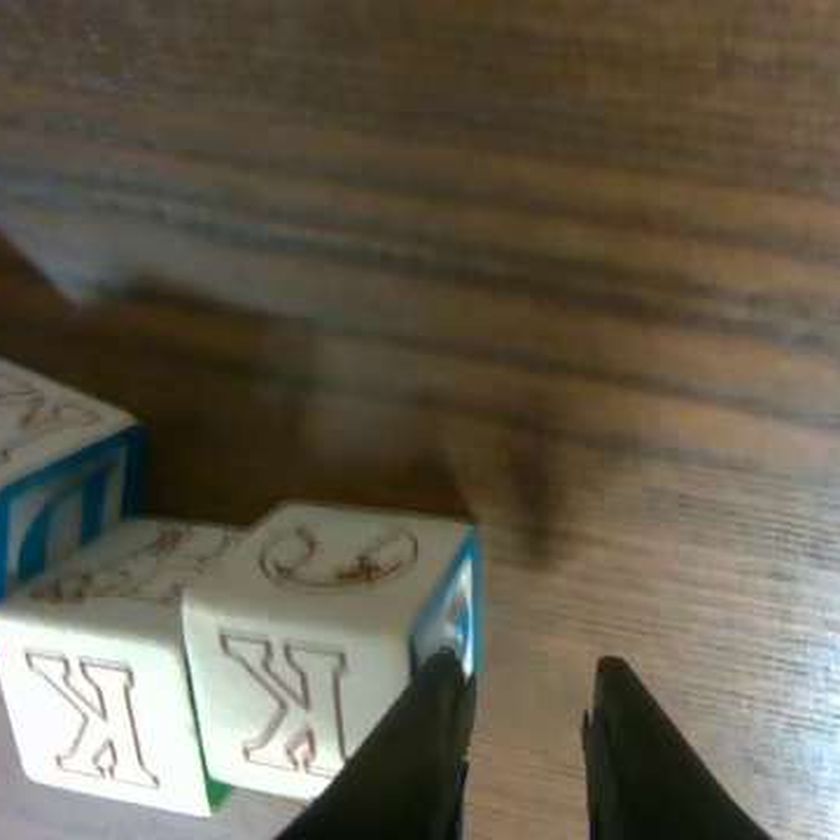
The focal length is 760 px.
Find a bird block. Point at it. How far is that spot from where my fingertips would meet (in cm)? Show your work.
Where the fingertips would meet: pixel (521, 695), depth ≈ 9.5 cm
Bird block: pixel (87, 628), depth ≈ 9.7 cm
Ahead = object depth - fingertip depth = 9.7 - 9.5 = 0.2 cm
Right of the fingertips ≈ -5.6 cm
Down from the fingertips ≈ -0.7 cm
Total distance = √(ahead² + right² + down²) = √(0.2² + (-5.6)² + (-0.7)²) = 5.6 cm
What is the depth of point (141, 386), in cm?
11.9
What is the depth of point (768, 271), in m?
0.094
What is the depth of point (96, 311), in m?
0.117
